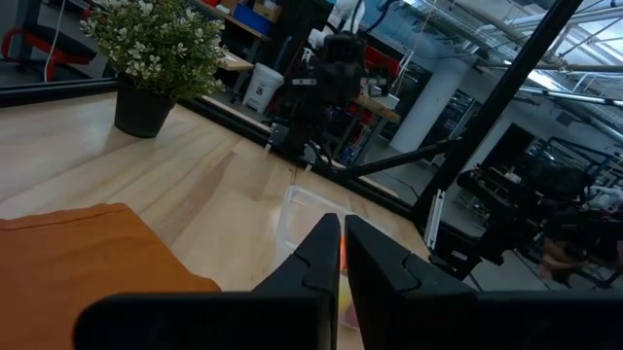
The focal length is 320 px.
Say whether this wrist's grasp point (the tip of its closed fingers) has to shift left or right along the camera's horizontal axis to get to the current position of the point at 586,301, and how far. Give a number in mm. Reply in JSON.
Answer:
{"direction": "right", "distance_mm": 20}

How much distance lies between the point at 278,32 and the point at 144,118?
444.6 centimetres

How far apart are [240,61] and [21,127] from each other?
2.45m

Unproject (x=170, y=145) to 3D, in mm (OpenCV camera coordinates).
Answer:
(-240, -55, 528)

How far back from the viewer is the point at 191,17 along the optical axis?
17.01 inches

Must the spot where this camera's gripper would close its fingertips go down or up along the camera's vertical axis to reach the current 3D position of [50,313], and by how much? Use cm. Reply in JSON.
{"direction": "down", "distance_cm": 7.4}

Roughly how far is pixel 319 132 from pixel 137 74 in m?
0.44

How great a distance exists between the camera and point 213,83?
1.578 feet

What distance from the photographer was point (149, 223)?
344 mm

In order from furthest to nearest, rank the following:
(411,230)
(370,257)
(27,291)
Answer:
1. (411,230)
2. (27,291)
3. (370,257)

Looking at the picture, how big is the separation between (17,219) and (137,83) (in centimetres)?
23.6

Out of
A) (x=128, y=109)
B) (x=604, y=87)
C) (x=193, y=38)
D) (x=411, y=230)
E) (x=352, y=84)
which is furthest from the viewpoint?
(x=604, y=87)

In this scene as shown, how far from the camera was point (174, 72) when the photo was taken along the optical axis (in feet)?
1.42

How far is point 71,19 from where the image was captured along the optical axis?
3.00 meters

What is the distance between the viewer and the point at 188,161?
0.51m

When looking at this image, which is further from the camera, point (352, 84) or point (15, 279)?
point (352, 84)

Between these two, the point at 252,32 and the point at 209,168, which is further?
the point at 252,32

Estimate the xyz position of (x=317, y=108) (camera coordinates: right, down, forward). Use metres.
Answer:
(0.009, -0.155, 0.701)

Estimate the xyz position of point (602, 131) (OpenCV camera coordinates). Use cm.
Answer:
(409.2, -66.0, 442.3)

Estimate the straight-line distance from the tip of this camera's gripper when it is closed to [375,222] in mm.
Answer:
595

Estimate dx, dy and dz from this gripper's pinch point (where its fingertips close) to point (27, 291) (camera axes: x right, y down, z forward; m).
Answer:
(-0.211, 0.060, 0.110)

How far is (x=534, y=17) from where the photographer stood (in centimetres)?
403.0

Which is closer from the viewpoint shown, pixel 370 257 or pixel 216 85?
pixel 370 257

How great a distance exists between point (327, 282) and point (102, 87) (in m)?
0.67

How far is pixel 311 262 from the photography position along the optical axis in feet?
0.23

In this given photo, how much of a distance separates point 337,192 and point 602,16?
14.668ft

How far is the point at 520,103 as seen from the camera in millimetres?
4625
